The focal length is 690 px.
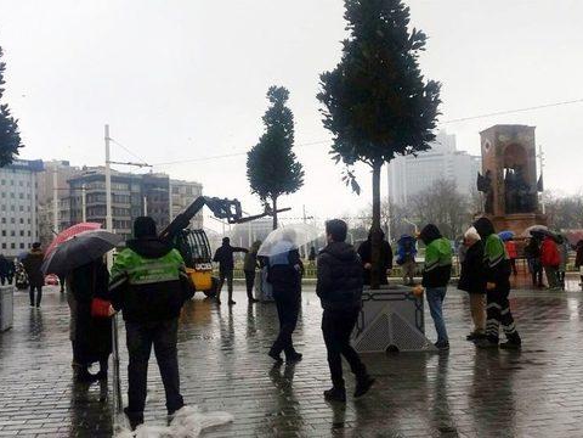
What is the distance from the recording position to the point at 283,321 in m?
8.97

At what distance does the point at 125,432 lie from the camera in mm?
5358

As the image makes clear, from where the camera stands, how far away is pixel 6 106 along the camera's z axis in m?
13.9

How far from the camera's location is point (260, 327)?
503 inches

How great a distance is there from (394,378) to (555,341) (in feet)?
11.9

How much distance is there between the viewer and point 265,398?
6787 mm

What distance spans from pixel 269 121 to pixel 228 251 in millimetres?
5736

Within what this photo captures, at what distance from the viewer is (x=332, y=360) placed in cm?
673

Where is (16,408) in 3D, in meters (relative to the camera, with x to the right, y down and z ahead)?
(-2.68, 1.84, 6.66)

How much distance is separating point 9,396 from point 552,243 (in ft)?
53.1

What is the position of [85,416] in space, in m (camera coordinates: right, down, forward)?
(-1.89, 1.81, 6.30)

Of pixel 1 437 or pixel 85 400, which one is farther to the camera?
pixel 85 400

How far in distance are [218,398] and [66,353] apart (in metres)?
4.26

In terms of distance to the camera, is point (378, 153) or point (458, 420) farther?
point (378, 153)

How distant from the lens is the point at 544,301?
652 inches

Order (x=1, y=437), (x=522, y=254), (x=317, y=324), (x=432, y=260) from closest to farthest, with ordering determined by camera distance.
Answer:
(x=1, y=437) → (x=432, y=260) → (x=317, y=324) → (x=522, y=254)

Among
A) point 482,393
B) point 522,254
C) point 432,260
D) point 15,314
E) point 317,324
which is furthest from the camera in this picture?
point 522,254

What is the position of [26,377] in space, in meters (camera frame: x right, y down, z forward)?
(-3.22, 1.92, 8.30)

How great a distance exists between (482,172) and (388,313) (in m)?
26.4

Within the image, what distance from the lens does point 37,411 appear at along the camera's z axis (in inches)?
256

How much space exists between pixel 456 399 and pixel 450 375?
1.23 metres

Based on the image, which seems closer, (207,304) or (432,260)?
(432,260)

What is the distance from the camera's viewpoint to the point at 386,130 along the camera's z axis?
1016 centimetres
